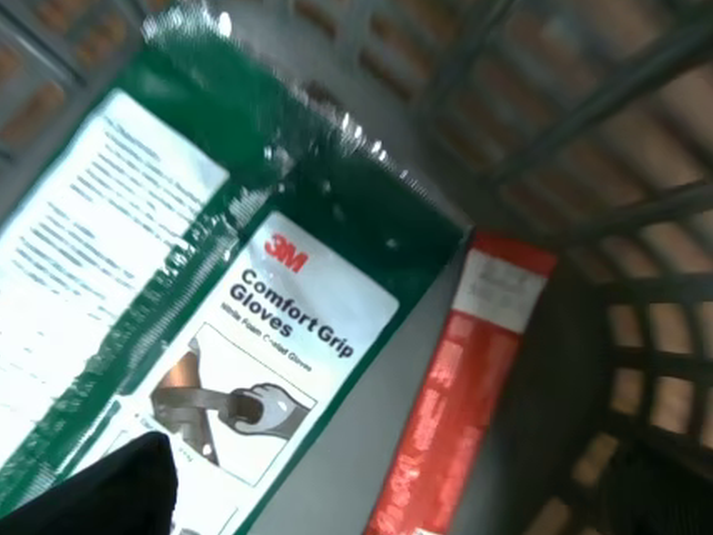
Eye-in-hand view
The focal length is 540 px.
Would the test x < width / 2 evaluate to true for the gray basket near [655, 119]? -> no
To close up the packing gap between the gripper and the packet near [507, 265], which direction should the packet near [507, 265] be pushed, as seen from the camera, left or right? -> left
